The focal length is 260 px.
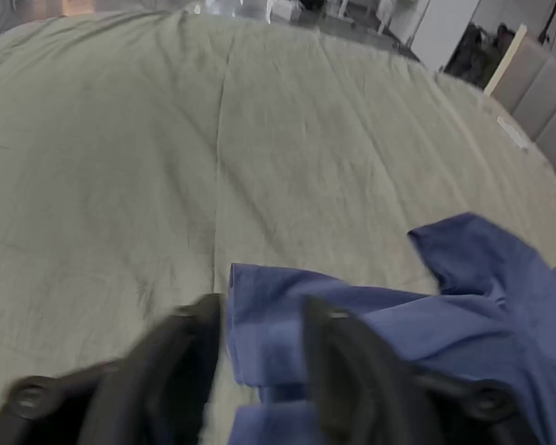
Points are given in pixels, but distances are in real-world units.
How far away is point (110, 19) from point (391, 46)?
339.9 cm

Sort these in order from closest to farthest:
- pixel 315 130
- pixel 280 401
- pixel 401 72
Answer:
1. pixel 280 401
2. pixel 315 130
3. pixel 401 72

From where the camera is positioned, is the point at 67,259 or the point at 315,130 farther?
the point at 315,130

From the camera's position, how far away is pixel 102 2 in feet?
6.782

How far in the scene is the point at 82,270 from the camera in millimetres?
169

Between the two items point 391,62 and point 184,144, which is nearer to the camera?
point 184,144

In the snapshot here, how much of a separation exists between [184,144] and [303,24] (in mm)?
2886

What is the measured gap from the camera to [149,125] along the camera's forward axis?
10.60 inches

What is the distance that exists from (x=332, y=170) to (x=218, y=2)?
3.520 metres

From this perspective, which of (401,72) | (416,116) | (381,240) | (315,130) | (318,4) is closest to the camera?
(381,240)

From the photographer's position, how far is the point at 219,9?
2210 millimetres

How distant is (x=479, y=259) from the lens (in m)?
0.256

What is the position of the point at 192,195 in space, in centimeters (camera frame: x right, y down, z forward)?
(-7.9, -2.4, 23.2)

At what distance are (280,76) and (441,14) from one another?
3.038m

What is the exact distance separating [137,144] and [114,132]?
4.0 cm

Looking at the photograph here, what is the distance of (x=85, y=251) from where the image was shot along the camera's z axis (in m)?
0.176

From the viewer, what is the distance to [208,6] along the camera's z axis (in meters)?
2.238

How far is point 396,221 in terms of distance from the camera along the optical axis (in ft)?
0.899

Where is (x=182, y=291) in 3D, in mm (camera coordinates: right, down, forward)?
(-70, 53, 184)

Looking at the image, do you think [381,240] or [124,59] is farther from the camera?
[124,59]

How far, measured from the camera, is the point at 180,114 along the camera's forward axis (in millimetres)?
291

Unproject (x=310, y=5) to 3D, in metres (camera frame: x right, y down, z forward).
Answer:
(0.498, -2.879, 2.671)

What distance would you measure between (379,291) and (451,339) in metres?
0.072
